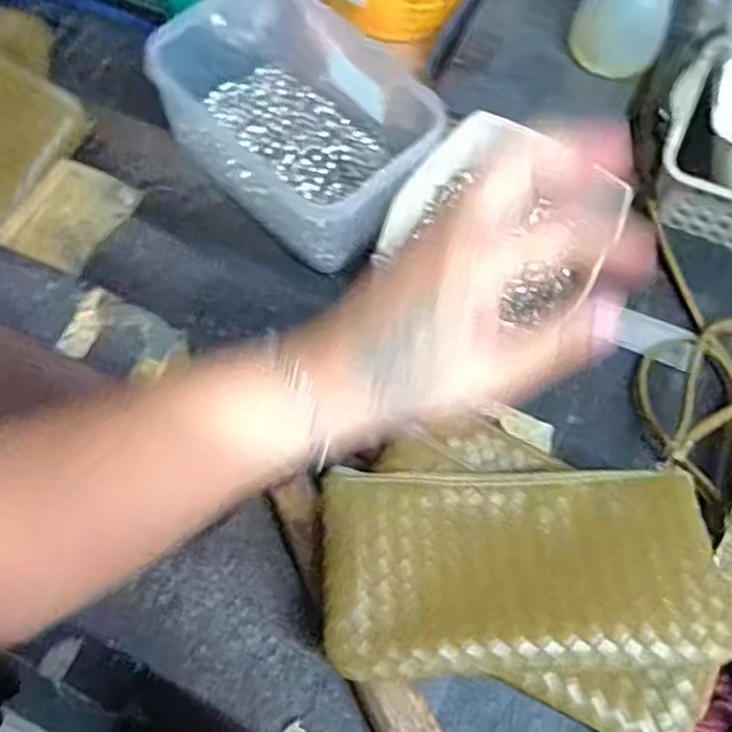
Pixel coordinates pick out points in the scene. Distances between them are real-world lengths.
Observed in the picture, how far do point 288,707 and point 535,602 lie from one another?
0.150 meters

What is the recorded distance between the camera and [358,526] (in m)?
0.391

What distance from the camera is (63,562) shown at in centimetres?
25.7

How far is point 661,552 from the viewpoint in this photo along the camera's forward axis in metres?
0.392

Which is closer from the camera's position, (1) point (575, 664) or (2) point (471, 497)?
(1) point (575, 664)

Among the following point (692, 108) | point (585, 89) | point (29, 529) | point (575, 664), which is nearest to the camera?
point (29, 529)

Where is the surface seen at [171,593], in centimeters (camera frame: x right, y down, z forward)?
(-11.5, 13.5, 42.8)

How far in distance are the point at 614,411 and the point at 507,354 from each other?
272 mm

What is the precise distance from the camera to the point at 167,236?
0.544 m

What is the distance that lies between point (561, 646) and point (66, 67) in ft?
1.859

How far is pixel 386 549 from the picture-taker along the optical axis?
389 millimetres

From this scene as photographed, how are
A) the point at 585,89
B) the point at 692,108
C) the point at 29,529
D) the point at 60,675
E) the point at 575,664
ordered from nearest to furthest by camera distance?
the point at 29,529, the point at 575,664, the point at 60,675, the point at 692,108, the point at 585,89

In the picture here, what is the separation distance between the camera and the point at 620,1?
22.10 inches

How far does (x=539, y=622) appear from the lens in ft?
1.236

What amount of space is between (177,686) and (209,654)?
0.024 metres

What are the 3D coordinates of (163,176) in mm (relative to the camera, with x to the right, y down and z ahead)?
(-162, -148, 608)

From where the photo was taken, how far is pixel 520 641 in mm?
364

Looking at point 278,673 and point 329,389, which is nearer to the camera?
point 329,389

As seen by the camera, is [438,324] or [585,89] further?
[585,89]

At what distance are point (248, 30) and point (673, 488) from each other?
0.475 meters

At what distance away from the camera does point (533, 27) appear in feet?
2.094

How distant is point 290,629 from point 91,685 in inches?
4.55

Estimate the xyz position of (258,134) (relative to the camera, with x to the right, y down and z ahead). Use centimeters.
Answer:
(-8.2, -17.4, 59.0)
